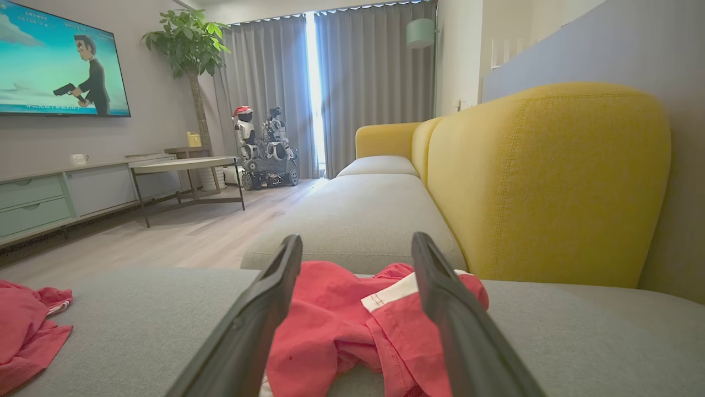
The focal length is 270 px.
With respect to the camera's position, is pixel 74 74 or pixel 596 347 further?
pixel 74 74

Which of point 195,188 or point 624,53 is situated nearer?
point 624,53

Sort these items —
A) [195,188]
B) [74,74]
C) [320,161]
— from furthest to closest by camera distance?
[320,161]
[195,188]
[74,74]

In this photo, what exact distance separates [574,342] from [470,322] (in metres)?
0.318

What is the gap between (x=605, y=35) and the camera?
0.622 meters

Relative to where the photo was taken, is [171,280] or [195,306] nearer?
[195,306]

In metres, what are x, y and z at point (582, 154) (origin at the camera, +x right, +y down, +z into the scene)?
(0.390, -0.112, 0.450)

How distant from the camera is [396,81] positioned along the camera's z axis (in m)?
3.436

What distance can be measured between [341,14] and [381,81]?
3.084ft

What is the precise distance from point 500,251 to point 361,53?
3.597 m

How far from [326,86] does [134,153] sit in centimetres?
232.5

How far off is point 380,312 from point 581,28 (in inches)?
38.09

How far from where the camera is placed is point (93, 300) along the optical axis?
418mm

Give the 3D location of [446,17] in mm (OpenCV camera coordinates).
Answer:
(916, -1986, 2610)

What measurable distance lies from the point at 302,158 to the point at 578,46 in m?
3.462

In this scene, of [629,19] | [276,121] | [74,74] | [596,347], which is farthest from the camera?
[276,121]

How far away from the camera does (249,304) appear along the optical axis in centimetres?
7.7

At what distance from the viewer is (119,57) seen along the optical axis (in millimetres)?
2415

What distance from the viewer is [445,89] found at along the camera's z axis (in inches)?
105.78

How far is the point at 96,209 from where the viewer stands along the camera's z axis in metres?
1.952

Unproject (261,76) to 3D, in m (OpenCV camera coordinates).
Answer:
(-1.241, -1.950, 3.663)

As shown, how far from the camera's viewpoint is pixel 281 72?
3611 mm

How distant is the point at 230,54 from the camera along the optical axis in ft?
11.969
